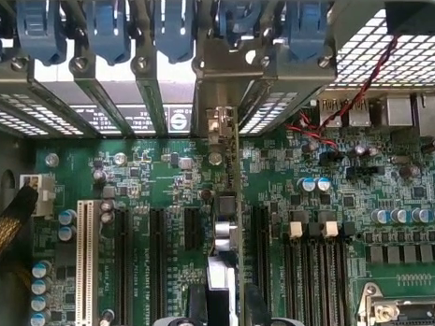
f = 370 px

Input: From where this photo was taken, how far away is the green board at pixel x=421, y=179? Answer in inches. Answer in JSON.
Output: {"value_in": 10}
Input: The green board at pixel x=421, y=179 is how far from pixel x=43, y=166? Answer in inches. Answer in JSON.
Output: {"value_in": 9}
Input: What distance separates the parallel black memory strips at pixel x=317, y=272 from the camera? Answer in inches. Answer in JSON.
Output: {"value_in": 9}
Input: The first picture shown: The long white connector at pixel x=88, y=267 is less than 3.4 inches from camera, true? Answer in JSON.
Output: {"value": false}
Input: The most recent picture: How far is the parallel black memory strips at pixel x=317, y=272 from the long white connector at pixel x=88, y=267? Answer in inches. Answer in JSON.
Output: {"value_in": 5}
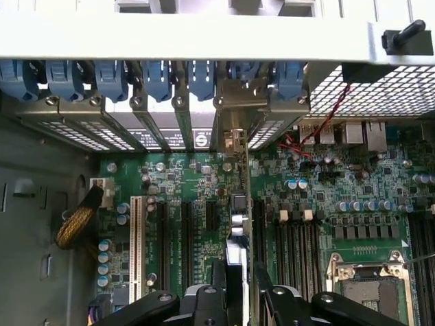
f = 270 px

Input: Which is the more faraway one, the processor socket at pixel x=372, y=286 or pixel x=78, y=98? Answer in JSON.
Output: {"value": "processor socket at pixel x=372, y=286"}
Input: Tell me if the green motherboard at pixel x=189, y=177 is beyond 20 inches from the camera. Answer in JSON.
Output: {"value": false}
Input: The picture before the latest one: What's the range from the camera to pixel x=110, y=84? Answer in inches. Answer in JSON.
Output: {"value_in": 5}
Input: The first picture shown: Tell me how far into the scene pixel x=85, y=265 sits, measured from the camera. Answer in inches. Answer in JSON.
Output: {"value_in": 8}
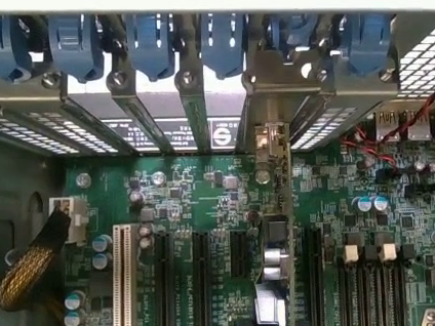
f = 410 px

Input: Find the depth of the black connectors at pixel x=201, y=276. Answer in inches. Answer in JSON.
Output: {"value_in": 9}
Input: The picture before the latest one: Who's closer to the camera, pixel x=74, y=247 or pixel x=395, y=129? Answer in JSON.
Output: {"value": "pixel x=74, y=247"}
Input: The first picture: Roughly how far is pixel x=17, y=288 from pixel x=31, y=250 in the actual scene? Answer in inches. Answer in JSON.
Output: {"value_in": 1}
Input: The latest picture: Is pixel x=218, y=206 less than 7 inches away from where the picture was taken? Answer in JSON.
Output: {"value": false}
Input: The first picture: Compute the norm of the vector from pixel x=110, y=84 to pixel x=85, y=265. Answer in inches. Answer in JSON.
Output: {"value_in": 5}
